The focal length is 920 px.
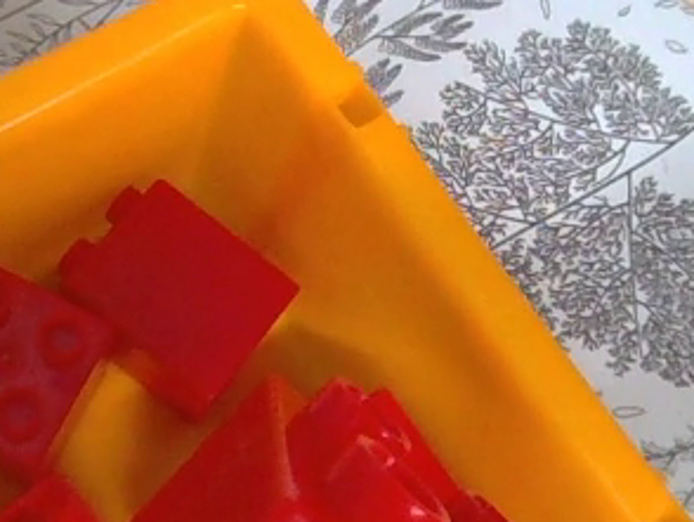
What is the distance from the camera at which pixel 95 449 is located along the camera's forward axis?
20.1 centimetres

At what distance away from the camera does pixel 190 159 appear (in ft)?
0.652

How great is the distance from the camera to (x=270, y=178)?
187 millimetres

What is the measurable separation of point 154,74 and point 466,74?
12.6 centimetres

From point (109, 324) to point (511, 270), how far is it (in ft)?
0.374

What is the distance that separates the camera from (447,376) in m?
0.174

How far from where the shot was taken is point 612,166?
269mm

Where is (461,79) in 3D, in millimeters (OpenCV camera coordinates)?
(31, -50, 263)

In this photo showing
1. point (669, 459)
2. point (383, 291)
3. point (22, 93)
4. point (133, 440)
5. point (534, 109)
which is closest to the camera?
point (22, 93)

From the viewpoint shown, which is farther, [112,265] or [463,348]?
[112,265]

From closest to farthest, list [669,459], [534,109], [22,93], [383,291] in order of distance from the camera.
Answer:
[22,93] < [383,291] < [669,459] < [534,109]

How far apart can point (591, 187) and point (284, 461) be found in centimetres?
20.8

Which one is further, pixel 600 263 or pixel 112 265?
pixel 600 263

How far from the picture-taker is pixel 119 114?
0.161 metres

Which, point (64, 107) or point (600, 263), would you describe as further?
point (600, 263)

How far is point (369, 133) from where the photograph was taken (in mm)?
160

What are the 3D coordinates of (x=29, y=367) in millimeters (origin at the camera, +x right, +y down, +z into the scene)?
(-59, 20, 166)

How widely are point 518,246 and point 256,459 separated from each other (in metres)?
0.185

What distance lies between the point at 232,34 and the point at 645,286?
0.480 feet

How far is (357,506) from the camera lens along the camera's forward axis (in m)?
0.068

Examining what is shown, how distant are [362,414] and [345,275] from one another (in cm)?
10.7

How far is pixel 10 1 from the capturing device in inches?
9.15

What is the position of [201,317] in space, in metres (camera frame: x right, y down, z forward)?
(-0.030, 0.012, 0.186)
